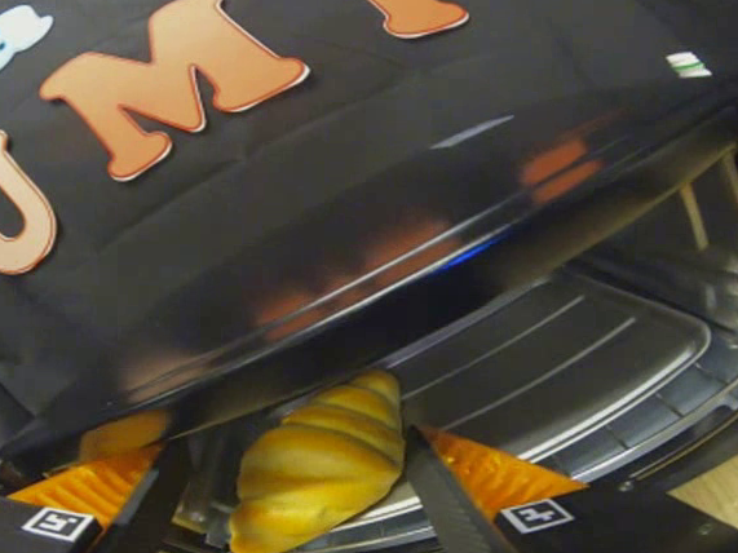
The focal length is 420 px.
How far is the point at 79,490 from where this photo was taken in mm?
84

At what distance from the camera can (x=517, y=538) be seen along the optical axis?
72 millimetres

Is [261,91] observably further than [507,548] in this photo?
Yes

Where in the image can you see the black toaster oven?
(361,199)

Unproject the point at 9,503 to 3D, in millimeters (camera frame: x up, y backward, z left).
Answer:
(-64, -59, 84)

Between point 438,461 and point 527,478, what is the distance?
1.19 inches

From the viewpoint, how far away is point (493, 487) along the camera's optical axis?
103 millimetres

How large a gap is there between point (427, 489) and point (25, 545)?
0.12 m

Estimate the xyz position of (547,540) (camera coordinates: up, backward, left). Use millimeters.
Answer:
(-64, -69, -43)

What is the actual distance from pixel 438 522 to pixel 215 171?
2.028 feet

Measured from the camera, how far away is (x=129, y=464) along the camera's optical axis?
0.359 ft

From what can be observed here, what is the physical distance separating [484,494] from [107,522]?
0.10 m

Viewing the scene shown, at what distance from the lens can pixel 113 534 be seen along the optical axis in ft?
0.22

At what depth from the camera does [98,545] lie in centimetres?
6.2

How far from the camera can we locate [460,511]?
9.3cm

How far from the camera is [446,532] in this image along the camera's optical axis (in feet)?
0.33
